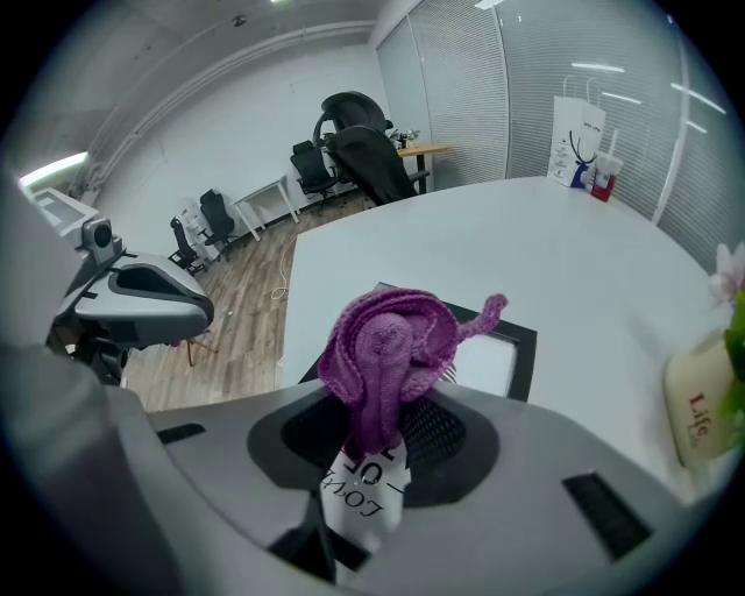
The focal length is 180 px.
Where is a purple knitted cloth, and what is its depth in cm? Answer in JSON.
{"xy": [394, 342], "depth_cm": 8.2}
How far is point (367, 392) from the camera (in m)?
0.08
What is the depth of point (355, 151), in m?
0.45
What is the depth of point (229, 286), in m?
1.84
